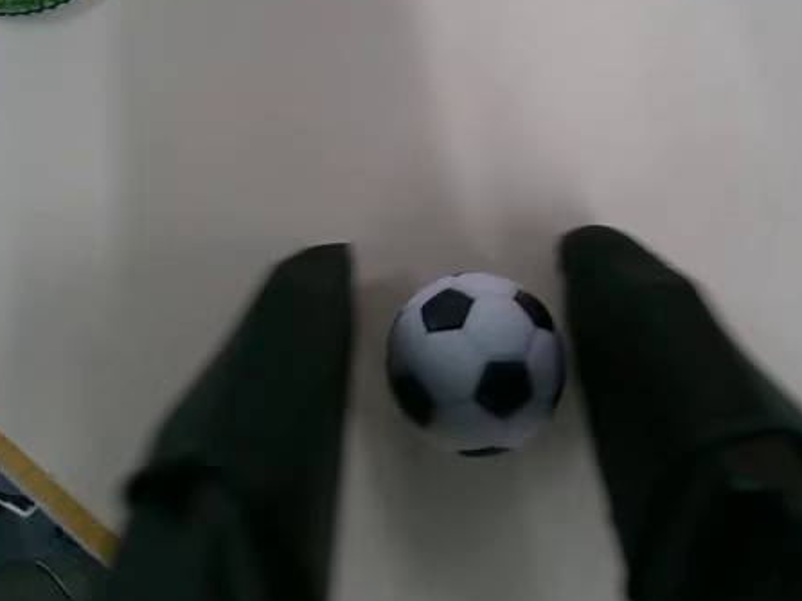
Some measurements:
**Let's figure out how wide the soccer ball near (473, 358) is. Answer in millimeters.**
22

